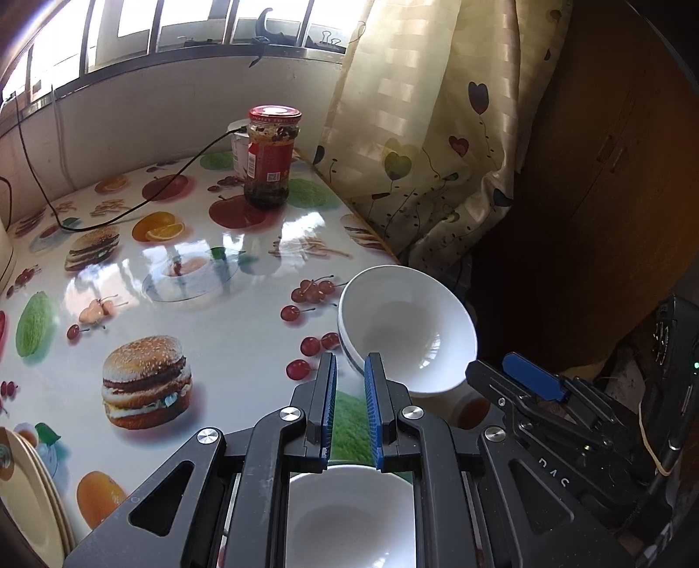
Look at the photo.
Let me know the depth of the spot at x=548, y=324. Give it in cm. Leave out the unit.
71.8
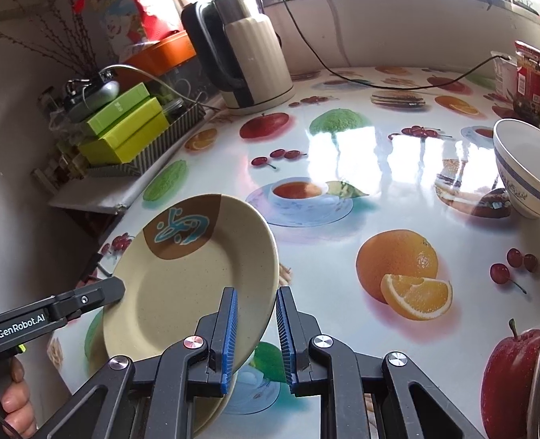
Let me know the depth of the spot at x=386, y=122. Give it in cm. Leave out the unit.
28.7
